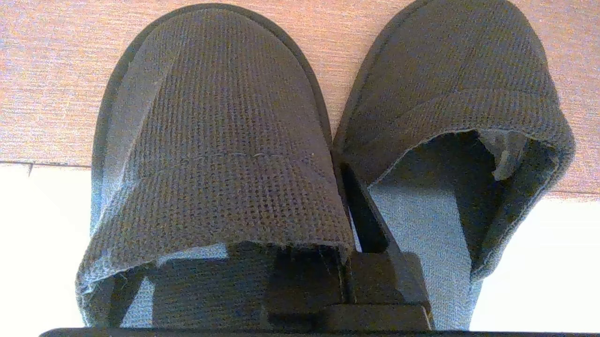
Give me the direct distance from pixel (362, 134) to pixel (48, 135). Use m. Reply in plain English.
My estimate is 0.166 m.
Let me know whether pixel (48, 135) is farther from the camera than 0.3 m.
no
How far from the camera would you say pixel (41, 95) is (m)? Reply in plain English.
Maybe 0.162 m.
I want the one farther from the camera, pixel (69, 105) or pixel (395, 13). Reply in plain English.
Probably pixel (395, 13).
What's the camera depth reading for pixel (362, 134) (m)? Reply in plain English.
Depth: 0.167 m.
